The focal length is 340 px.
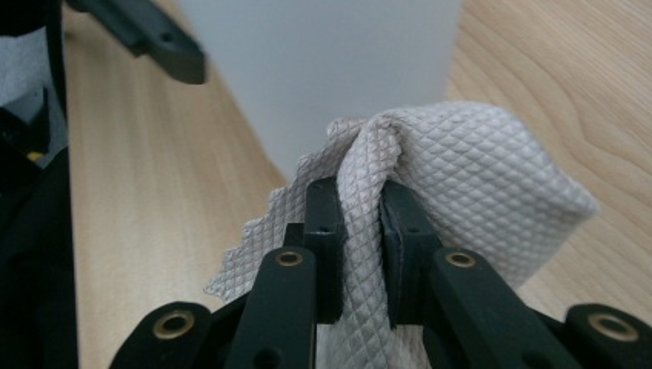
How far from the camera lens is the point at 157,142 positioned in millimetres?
202

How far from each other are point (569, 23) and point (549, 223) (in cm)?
15.4

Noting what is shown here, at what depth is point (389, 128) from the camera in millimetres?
94

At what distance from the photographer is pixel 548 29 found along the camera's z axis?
0.596 ft

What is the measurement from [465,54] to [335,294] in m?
0.165

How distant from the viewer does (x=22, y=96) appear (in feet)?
4.439

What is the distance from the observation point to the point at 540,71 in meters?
0.171

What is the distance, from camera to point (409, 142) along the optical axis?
94 millimetres

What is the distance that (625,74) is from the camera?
0.161m

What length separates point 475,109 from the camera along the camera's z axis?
0.090 metres

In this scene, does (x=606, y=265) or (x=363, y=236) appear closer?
(x=363, y=236)

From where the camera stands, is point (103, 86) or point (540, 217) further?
point (103, 86)

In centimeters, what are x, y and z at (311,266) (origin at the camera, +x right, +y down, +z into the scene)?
(-0.3, 1.6, 6.7)

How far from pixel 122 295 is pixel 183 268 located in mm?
33

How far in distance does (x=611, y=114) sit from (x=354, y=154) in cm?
13.9

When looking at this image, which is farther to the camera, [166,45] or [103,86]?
[103,86]

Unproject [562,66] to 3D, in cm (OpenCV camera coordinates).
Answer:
(12.1, -6.0, 16.9)

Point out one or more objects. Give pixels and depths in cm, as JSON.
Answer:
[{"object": "quilted cloth", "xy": [462, 168], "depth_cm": 8.9}]
